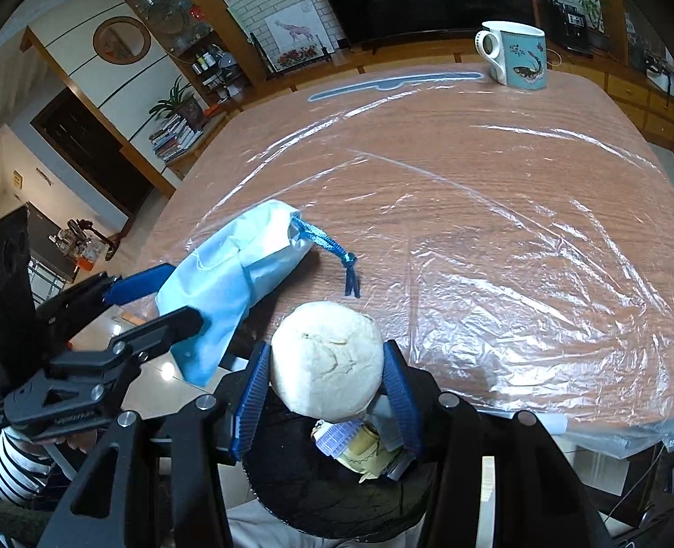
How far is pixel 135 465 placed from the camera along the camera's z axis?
4.2 cm

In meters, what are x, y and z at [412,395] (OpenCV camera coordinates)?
(0.024, 0.038, 0.080)

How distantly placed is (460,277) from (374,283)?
56 mm

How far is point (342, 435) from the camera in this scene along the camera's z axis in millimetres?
347

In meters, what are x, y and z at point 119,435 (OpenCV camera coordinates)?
(-0.061, 0.045, 0.049)

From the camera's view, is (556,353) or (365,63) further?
(365,63)

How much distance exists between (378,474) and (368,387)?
0.337m

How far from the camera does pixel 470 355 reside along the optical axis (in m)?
0.133

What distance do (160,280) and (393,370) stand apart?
16.6 centimetres

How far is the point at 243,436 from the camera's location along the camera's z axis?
67mm

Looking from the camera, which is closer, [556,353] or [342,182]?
[556,353]

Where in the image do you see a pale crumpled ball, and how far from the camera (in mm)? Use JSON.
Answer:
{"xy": [326, 362], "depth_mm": 107}

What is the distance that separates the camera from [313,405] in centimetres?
10.4

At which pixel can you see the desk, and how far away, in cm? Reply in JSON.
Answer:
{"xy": [498, 195], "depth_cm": 17.5}

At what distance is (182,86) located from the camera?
5.239ft

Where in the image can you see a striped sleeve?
(5, 464)

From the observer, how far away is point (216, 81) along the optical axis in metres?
1.755

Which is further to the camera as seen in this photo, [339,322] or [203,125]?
[203,125]

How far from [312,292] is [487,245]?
124mm

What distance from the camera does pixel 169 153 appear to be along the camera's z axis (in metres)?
1.545
